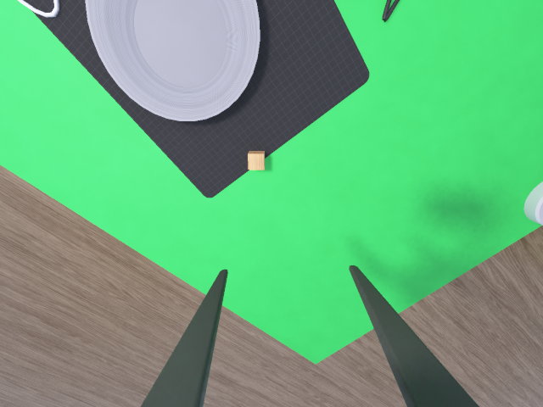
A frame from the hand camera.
Q1. Lateral offset, tool tip to the cube at (256, 159), in meters? Reply in plain English.
A1. Close to 0.027m left.

Q2. Based on the wrist camera, what up or down move of the end effector aligns it with the plate at (177, 52), in meters? Reply in plain English.
A2. Should be 0.127m up.

Q3. Give the straight-line distance between the surface at (304, 194) and the tool tip. Give it in meters. Reply in plain English.
A3. 0.258m away.

Q4. In which direction and by how much should the end effector translate sideways to align with the plate at (177, 52), in meters? Reply in plain English.
A4. About 0.127m left.

